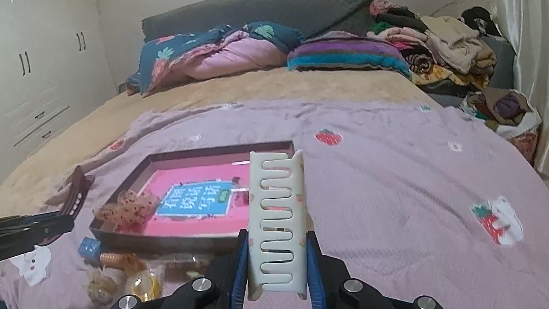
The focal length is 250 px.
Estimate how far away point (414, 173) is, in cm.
36.0
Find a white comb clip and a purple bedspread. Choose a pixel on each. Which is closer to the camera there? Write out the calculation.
White comb clip: pixel (276, 220), depth ≈ 11.0 cm
Purple bedspread: pixel (399, 219), depth ≈ 29.2 cm
Depths: 11.0 < 29.2
Answer: white comb clip
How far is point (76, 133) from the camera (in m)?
0.925
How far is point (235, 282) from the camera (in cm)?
8.0
